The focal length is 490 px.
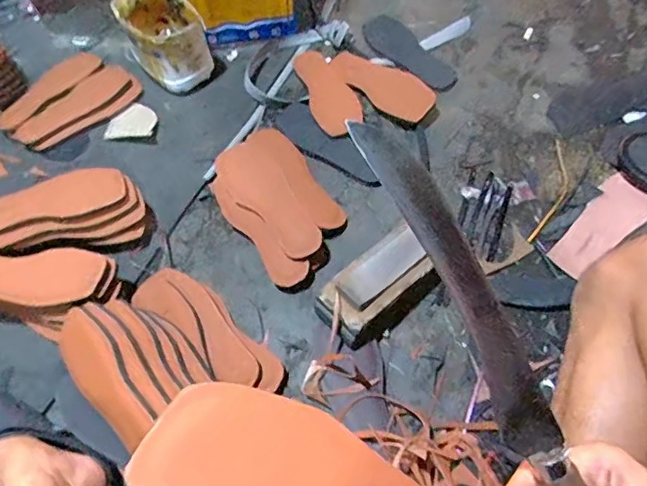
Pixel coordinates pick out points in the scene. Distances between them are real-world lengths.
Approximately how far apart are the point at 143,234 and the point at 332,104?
42.6 cm

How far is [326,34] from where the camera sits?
3.412 feet

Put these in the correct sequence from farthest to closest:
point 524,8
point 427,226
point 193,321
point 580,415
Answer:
point 524,8, point 427,226, point 193,321, point 580,415

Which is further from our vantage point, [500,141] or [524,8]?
[524,8]

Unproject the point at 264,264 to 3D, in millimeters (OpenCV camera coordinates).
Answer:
(-93, 34, 762)

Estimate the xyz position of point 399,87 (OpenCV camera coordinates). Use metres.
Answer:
(0.144, -0.295, 0.931)

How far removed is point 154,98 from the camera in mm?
977

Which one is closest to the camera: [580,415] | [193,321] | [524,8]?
[580,415]

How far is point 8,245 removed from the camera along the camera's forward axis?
0.748 meters

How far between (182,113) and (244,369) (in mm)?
551

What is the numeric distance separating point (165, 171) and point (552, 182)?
0.681 metres

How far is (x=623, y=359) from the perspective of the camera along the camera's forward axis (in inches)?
16.45

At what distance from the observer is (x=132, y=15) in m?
0.983

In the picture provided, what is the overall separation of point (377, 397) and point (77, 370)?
1.300 ft

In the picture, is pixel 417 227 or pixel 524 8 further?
pixel 524 8

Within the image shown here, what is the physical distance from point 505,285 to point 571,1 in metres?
0.840

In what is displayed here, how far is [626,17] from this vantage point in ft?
3.516

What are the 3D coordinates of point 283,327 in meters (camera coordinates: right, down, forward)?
(-0.060, 0.125, 0.719)

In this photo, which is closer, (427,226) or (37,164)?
(427,226)

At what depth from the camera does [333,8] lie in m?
1.180

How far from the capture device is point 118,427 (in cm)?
59.4

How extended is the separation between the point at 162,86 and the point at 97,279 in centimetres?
48.8

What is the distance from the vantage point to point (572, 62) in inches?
42.74
